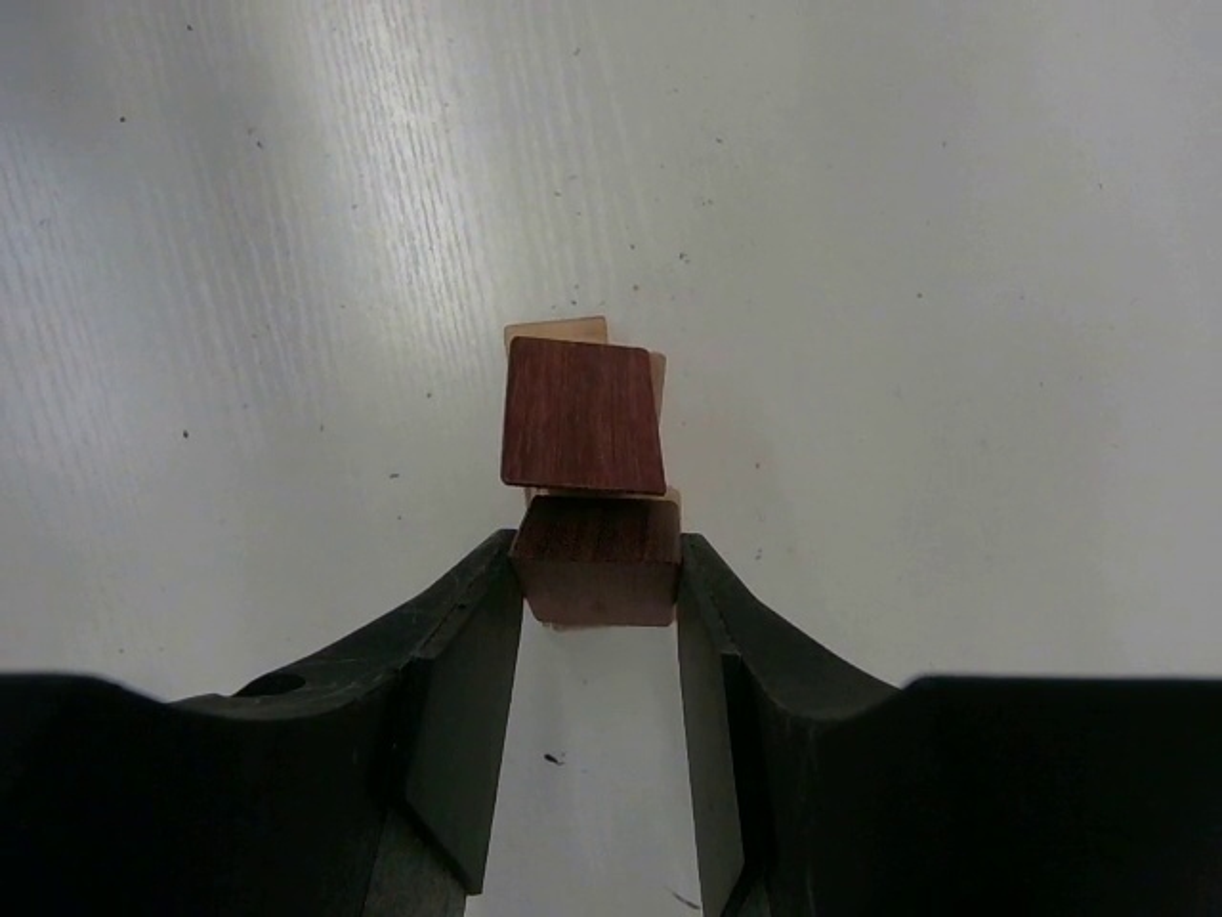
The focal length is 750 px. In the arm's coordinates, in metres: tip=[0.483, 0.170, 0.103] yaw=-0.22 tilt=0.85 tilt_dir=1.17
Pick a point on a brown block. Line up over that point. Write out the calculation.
Brown block: at (579, 400)
Where the gripper would land: (598, 549)
Gap right in the image ~ -0.004 m
Gap up in the image ~ 0.030 m
Image right, in the arm's axes = (cos(yaw), sin(yaw)) = (cos(-0.22), sin(-0.22)) = (0.976, -0.218)
Image up, in the arm's axes = (-sin(yaw), cos(yaw)) = (0.218, 0.976)
Move = gap right * image right + gap up * image up = -0.004 * (0.976, -0.218) + 0.030 * (0.218, 0.976) = (0.003, 0.030) m
Goal = tip + move = (0.483, 0.170) + (0.003, 0.030) = (0.486, 0.200) m
Distance to move = sqrt(0.003**2 + 0.030**2) = 0.030 m
Lined up to begin with (within 0.02 m)? 0.030 >= 0.02, so no
